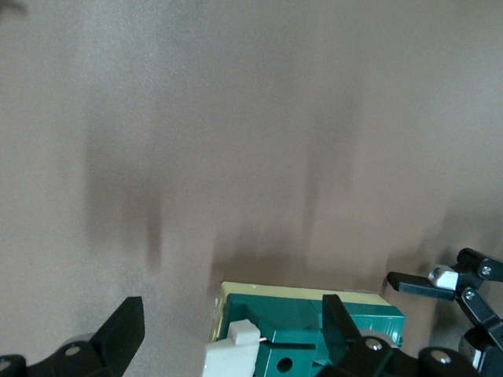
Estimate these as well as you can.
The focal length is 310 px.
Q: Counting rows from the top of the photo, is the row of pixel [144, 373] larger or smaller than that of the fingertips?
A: larger
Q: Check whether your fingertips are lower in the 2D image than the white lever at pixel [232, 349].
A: no
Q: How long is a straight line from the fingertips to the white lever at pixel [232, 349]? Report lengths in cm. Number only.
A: 2.5
